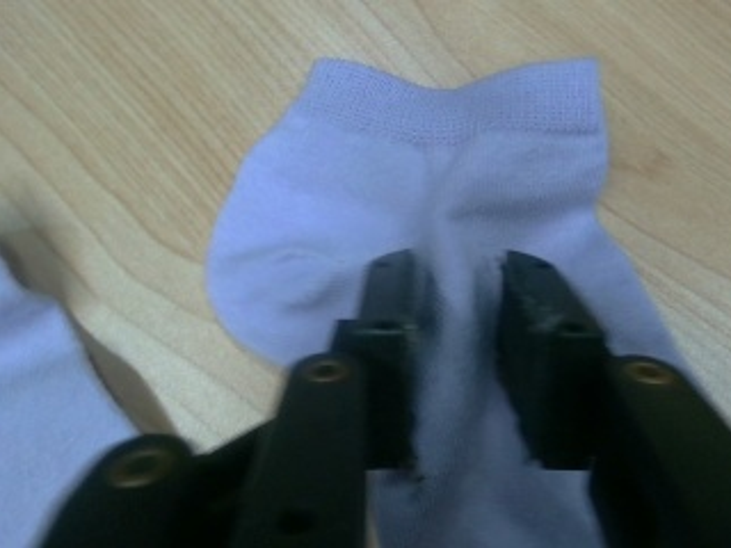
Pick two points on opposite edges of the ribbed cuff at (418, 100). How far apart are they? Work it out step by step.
Physical span ~ 7.2 cm
Opposite edges: (295, 100), (599, 100)
Apparent span = 599 - 295 = 304 px
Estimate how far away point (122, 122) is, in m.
0.12
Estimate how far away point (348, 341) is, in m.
0.08
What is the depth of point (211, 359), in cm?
11.1
